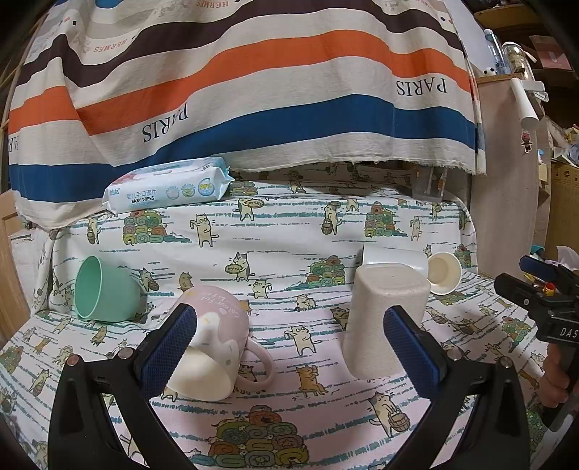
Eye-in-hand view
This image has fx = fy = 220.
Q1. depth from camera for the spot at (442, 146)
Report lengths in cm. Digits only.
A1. 31.5

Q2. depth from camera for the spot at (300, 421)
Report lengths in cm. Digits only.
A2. 14.3

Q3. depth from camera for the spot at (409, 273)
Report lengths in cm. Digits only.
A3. 19.1

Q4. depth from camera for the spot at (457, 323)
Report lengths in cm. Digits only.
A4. 24.7

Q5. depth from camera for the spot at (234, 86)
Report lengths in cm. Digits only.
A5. 30.7

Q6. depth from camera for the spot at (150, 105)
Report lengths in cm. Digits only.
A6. 29.5

